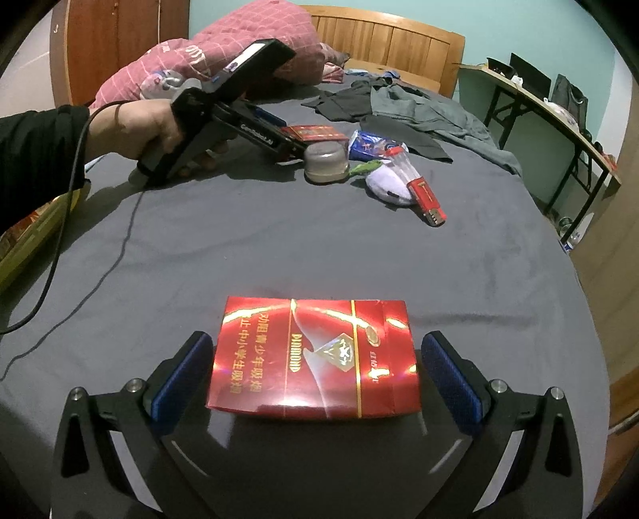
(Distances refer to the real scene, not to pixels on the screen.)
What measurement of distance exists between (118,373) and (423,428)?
0.169 m

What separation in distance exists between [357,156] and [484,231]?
0.164m

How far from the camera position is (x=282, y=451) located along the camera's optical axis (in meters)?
0.087

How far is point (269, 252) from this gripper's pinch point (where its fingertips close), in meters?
0.067

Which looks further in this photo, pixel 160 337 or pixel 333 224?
pixel 333 224

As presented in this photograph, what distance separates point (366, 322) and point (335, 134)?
0.250 metres

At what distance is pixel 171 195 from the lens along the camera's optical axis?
208 mm

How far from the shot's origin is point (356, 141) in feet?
0.887

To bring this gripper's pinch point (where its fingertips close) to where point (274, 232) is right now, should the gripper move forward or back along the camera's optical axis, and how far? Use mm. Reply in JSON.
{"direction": "forward", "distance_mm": 51}

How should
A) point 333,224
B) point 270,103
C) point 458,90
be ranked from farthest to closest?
1. point 458,90
2. point 270,103
3. point 333,224

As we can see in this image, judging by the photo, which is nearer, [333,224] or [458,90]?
[333,224]

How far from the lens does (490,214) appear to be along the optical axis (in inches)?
9.08

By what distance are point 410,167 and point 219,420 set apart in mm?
237

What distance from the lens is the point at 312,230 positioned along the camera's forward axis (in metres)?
0.184

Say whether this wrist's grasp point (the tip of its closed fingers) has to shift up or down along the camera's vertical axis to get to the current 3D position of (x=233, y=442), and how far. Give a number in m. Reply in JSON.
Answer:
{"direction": "down", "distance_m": 0.045}

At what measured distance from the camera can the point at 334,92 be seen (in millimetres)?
578

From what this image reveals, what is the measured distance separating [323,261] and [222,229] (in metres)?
0.082

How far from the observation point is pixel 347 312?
11.1cm

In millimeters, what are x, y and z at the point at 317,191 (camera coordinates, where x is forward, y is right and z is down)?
(221, 1, -68)

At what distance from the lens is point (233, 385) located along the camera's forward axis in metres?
0.087

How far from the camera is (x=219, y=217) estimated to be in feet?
0.619

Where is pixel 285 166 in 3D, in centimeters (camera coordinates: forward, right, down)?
(25.0, -3.3, -10.6)

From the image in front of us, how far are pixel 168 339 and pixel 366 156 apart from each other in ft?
0.861

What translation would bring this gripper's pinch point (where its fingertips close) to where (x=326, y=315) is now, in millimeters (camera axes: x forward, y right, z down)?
(-20, 3, -14)

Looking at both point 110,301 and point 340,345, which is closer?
point 340,345

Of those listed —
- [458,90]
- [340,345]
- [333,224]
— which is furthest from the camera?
[458,90]

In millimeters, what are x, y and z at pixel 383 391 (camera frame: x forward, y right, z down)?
(87, 27, 51)
